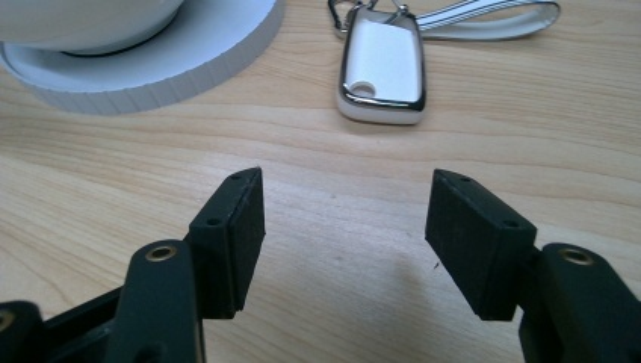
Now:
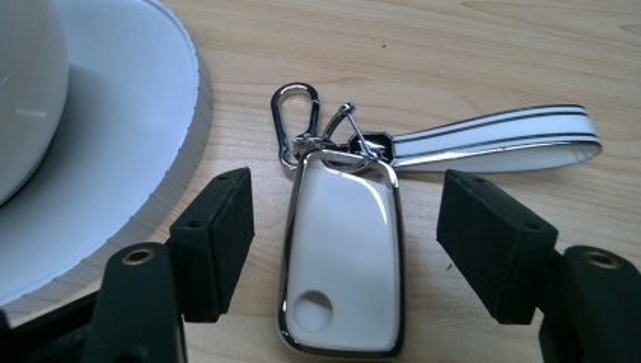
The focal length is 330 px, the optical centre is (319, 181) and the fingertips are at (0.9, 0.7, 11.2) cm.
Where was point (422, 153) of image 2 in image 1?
[434, 21]
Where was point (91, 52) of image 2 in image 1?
out of view
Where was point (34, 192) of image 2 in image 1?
[166, 36]
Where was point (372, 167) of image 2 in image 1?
[401, 20]
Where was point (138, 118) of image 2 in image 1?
out of view
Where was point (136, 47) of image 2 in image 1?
out of view
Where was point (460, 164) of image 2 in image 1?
[460, 30]
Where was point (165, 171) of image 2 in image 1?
[258, 22]
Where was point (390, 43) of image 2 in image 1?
out of view
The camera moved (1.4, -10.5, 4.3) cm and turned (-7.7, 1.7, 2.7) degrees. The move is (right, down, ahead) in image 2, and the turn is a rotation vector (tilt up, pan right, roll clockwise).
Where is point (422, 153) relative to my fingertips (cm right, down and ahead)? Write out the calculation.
Same point in image 1: (434, 21)
Lens distortion: small
Corrected for the turn = (434, 21) rotated by (7.7, -1.7, -2.7) degrees = (423, -42)
Shift in y = -42 - 153 = -195 px
Pixels from centre = -42 - 181 = -223 px
Depth = (focal length × move down - pixels from centre × move ahead) / shift = (330 × (-10.5) - (-223) × 4.3) / (-195) = (-3465 - (-958.9)) / (-195) = -2506.1 / (-195) = 12.9 cm
Right of the camera = (x - centre x) × depth / focal length = (422 - 319) × 12.9 / 330 = 4.0 cm
Down from the camera = (y - centre y) × depth / focal length = (153 - 181) × 12.9 / 330 = -1.1 cm
From the fingertips = (right, down, depth) - fingertips = (4.0, -1.1, 12.9) - (0.9, 0.7, 11.2) = (3.1, -1.8, 1.7) cm
Between the fingers? no
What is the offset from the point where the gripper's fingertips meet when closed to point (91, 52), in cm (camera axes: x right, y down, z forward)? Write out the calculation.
Same point in image 1: out of view, so can't triangulate
Depth by eye ≈ 15.4 cm
Right of the camera ≈ -10.8 cm
Down from the camera ≈ -6.1 cm
From the fingertips = (right, down, depth) - fingertips = (-10.8, -6.1, 15.4) - (0.9, 0.7, 11.2) = (-11.7, -6.8, 4.2) cm
Between the fingers? no
